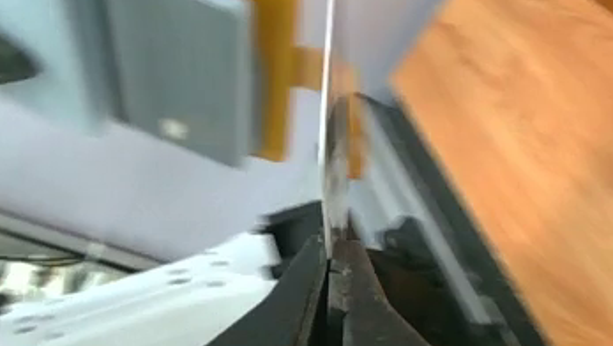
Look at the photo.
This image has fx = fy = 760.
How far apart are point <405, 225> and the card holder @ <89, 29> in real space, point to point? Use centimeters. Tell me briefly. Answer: The distance of point <405, 225> from the card holder @ <89, 29> is about 45.9 cm.
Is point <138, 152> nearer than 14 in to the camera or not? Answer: no
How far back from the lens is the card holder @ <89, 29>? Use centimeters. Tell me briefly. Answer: From the viewpoint of this photo, the card holder @ <89, 29> is 26.5 cm away.
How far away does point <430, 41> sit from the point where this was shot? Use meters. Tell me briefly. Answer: Point <430, 41> is at a depth of 0.761 m.
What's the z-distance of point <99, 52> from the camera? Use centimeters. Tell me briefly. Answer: The z-distance from the camera to point <99, 52> is 27.5 cm.
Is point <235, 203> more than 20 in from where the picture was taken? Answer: yes
